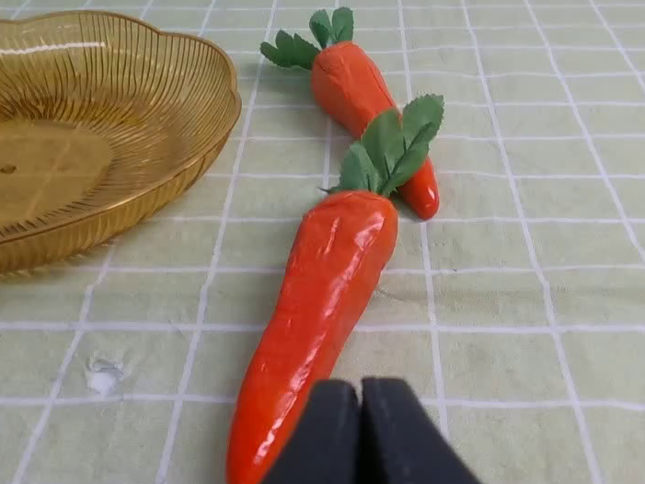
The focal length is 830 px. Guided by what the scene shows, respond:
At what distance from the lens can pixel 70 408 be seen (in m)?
0.307

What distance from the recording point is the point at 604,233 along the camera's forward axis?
38.5 cm

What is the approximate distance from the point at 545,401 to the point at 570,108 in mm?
234

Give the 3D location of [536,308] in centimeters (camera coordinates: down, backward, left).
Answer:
(2.7, -34.3, -8.8)

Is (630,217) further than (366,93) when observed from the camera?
No

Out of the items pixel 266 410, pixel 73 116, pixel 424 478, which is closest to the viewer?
pixel 424 478

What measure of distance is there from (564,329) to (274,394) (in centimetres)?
12.5

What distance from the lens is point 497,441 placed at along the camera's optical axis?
288 mm

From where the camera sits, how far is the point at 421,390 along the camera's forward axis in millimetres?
308

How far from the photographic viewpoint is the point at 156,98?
48.4 centimetres

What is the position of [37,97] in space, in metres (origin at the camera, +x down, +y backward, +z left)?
(-0.087, -0.500, 0.170)

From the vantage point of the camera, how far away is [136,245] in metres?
0.385

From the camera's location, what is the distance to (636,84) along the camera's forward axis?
50.6 centimetres

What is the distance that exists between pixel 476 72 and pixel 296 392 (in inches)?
12.14

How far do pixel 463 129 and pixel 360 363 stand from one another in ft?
0.639

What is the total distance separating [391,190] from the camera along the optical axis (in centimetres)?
37.9

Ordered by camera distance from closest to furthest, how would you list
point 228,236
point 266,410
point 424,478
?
point 424,478
point 266,410
point 228,236

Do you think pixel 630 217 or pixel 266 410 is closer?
pixel 266 410

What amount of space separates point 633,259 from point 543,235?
0.041 meters

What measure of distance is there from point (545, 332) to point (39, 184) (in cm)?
26.2

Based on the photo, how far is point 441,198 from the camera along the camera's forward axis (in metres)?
0.411

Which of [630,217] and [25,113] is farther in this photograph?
[25,113]

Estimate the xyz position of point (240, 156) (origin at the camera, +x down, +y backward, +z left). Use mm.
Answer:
(-46, -448, 44)
